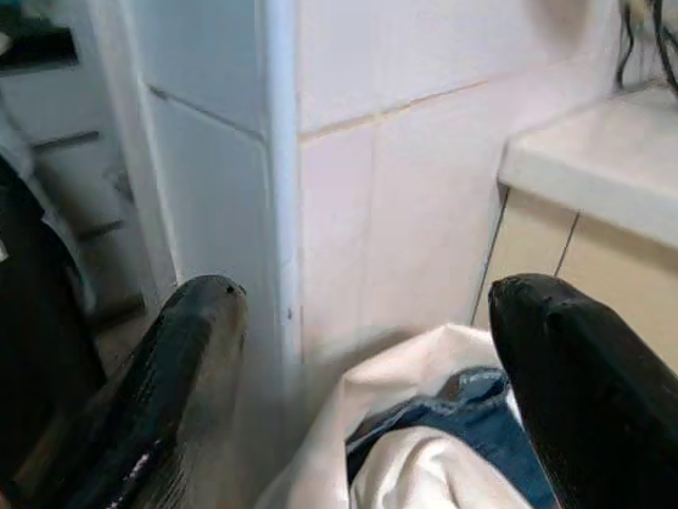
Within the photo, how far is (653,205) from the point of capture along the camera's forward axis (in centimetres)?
33.1

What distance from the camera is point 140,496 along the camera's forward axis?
2.10 inches

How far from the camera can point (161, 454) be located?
0.056 metres

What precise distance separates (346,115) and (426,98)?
0.063 m

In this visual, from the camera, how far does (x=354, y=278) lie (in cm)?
31.8

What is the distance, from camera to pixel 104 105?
313 millimetres

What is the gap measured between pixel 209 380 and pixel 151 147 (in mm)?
286

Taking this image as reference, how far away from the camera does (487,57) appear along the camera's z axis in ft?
1.007

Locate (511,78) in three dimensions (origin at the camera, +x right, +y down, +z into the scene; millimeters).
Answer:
(118, -120, 337)

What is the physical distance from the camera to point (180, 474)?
6.0cm

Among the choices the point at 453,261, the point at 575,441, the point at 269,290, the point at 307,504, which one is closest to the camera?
the point at 575,441

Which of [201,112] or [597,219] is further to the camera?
[597,219]

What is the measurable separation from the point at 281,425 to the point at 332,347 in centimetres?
6.8

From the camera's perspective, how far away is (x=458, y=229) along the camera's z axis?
38.4cm

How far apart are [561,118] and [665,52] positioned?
0.126m

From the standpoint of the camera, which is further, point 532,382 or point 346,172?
point 346,172

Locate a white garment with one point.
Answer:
(430, 497)

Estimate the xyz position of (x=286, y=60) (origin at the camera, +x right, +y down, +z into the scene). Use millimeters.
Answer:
(-23, -84, 212)
